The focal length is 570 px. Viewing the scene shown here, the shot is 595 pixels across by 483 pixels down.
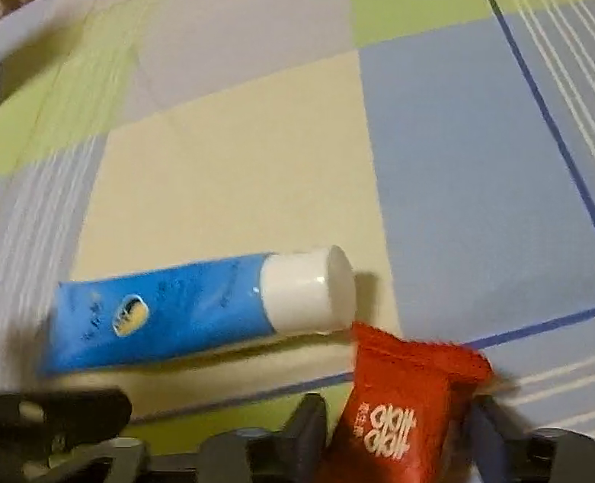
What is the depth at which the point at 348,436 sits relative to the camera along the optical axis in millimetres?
132

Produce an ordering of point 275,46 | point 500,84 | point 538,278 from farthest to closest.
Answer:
point 275,46, point 500,84, point 538,278

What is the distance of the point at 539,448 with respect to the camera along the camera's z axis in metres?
0.09

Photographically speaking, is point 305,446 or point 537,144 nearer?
point 305,446

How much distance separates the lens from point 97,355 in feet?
0.71

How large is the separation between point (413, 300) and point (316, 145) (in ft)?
0.30

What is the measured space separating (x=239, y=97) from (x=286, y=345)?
0.15 metres

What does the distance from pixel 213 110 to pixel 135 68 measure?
0.10 metres

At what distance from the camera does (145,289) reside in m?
0.22

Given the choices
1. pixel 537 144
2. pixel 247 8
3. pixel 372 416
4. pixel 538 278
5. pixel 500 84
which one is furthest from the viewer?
pixel 247 8

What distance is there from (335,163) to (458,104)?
6.0 centimetres

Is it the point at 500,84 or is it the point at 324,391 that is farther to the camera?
the point at 500,84

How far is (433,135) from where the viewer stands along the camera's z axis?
23.3 cm

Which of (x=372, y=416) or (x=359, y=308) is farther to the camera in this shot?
(x=359, y=308)

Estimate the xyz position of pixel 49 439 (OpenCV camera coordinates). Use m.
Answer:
(-0.066, 0.049, 0.131)

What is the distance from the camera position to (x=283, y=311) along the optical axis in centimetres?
17.9

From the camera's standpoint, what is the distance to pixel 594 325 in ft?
0.54

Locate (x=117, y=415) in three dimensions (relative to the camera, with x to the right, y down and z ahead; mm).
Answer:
(-58, 53, 168)

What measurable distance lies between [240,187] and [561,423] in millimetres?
164

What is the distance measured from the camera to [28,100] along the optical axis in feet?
1.24

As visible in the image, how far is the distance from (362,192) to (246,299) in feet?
0.23

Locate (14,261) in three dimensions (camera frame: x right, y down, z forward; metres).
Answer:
(-0.152, 0.009, 0.278)

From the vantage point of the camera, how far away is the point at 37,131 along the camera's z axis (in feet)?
1.14
